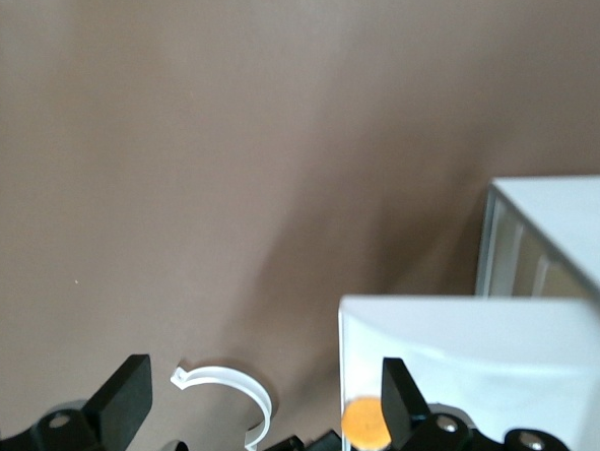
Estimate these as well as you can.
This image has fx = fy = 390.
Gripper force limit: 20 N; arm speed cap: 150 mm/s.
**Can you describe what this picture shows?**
A black gripper is over a plain brown surface with a curved white strip, a round orange object and white box-like items at the right.

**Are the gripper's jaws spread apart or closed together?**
The gripper's jaws are spread apart.

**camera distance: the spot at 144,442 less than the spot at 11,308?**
No

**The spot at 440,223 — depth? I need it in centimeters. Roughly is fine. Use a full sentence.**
The camera's distance to the spot at 440,223 comes out to 46cm.

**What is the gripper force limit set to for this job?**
The gripper force limit is 20 N.

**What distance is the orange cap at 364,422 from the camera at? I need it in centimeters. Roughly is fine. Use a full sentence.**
Looking through the camera, the orange cap at 364,422 is about 28cm away.

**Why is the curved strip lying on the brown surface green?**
It isn't green; it's white.

